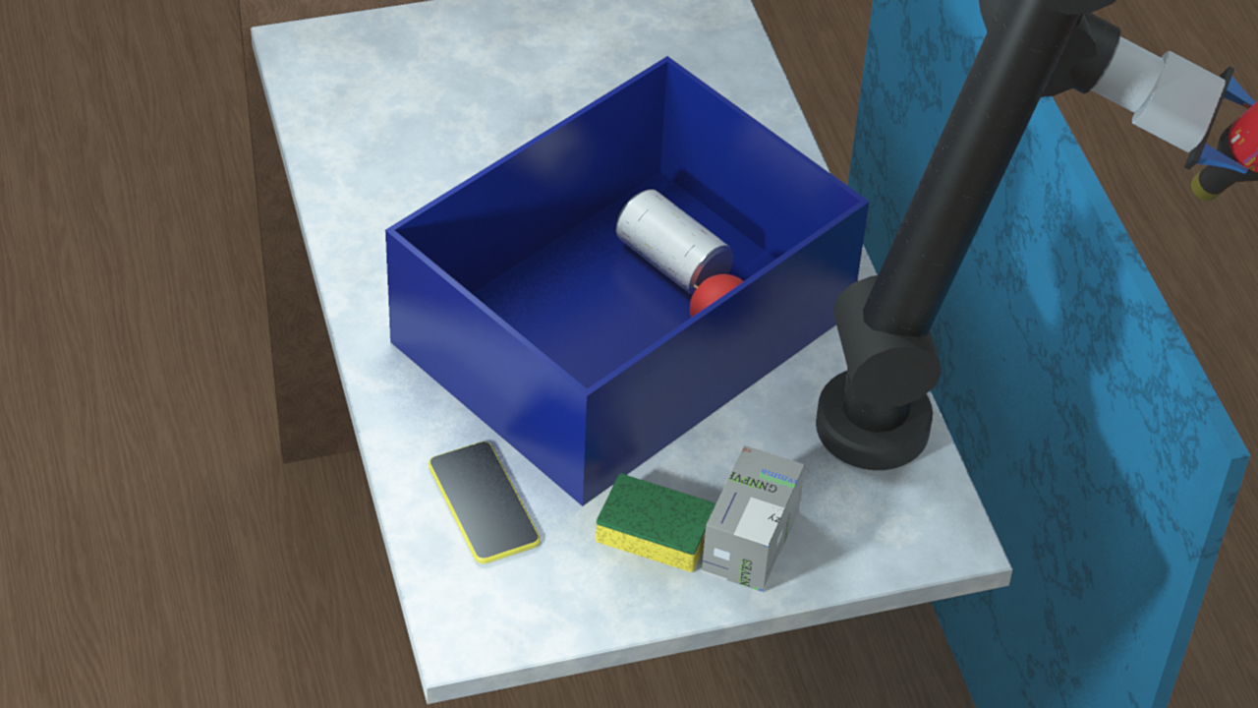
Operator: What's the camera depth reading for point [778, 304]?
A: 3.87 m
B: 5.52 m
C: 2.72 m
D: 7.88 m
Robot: C
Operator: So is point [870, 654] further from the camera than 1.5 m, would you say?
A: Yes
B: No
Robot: A
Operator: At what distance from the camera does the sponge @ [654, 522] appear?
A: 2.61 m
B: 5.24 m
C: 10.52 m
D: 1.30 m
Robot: A
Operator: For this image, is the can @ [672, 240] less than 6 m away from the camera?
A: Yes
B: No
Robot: A
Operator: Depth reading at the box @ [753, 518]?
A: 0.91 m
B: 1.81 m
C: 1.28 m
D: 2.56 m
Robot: D
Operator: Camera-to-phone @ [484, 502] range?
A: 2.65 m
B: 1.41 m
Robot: A
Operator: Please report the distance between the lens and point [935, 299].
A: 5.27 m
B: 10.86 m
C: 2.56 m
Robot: C
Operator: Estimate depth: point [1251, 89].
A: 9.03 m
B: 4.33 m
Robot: B
